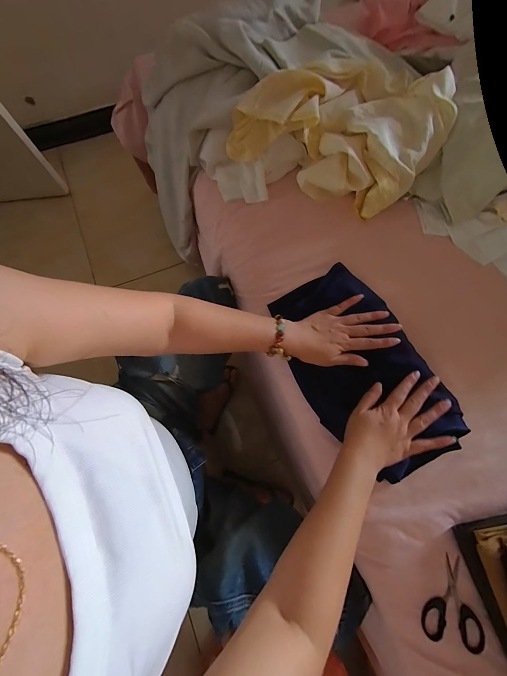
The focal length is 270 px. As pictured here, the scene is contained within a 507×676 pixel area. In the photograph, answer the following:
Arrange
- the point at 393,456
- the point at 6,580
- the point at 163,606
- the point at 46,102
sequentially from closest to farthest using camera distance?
1. the point at 6,580
2. the point at 163,606
3. the point at 393,456
4. the point at 46,102

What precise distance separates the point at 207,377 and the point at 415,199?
516 millimetres

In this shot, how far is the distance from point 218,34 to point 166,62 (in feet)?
0.311

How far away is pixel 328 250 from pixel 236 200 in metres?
0.200

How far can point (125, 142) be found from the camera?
0.657 metres

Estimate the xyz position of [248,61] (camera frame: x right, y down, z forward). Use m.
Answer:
(-0.008, -0.438, 0.426)

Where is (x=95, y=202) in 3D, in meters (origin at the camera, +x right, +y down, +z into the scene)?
(-0.493, -0.420, 0.837)

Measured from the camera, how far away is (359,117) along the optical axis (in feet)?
1.422

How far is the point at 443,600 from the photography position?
37.3 cm

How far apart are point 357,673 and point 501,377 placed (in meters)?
0.754

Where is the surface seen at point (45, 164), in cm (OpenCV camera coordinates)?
(-57.8, -48.3, 74.7)

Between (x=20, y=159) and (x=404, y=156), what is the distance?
936 millimetres

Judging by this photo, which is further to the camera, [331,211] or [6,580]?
[331,211]

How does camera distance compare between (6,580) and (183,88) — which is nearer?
(6,580)

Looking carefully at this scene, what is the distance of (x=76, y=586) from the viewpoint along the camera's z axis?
0.156 meters

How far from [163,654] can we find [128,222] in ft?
3.198

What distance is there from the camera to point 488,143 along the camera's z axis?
0.407 meters

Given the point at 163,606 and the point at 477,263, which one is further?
the point at 477,263

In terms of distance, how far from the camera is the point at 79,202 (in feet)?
2.708

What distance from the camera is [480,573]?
1.194 ft

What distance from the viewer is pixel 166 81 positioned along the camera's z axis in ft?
1.480

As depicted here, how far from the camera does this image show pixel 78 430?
193 mm

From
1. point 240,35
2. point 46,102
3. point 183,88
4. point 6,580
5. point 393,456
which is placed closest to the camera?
point 6,580
